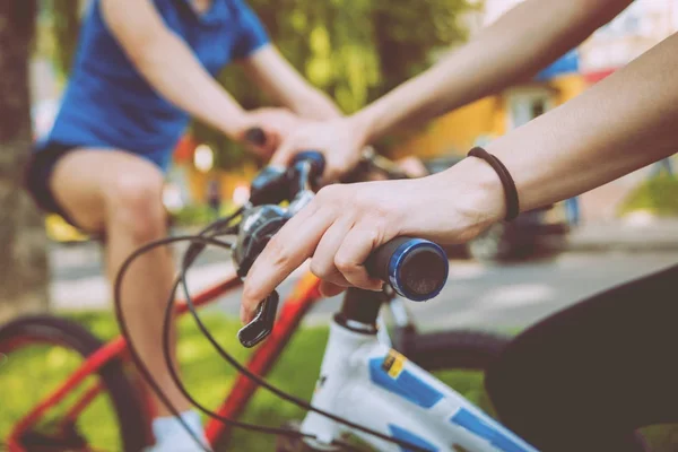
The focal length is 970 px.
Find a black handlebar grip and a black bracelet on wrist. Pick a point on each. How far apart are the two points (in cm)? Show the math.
Black handlebar grip: pixel (410, 267), depth: about 61.1 cm
Black bracelet on wrist: pixel (504, 181), depth: about 64.8 cm
Gap in the image plane: about 8.6 cm
Depth gap = 64.8 - 61.1 = 3.7 cm
Total distance = sqrt(gap in the image plane^2 + depth gap^2) = sqrt(8.6^2 + 3.7^2) = 9.4 cm
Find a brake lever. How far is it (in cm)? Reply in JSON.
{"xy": [260, 322], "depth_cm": 65.2}
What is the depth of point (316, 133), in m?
0.95
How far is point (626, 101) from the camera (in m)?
0.62
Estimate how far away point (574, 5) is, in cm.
79.8
